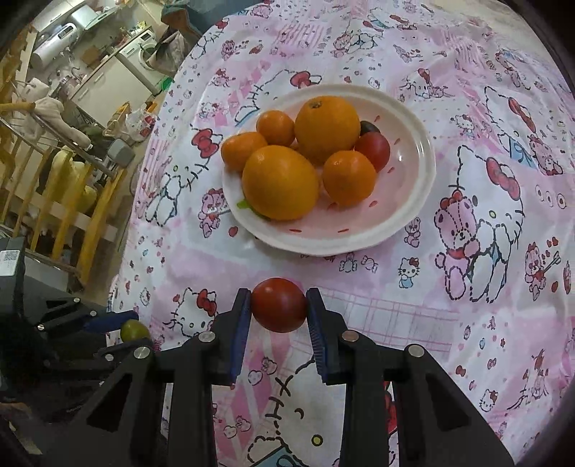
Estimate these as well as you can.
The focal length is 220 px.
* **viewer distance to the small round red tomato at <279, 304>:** 10.9 cm.
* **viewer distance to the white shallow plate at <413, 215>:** 13.3 cm.
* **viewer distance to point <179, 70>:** 30.2 cm.
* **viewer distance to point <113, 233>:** 114.6 cm.
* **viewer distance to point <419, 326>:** 12.0 cm.
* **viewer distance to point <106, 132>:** 134.5 cm.
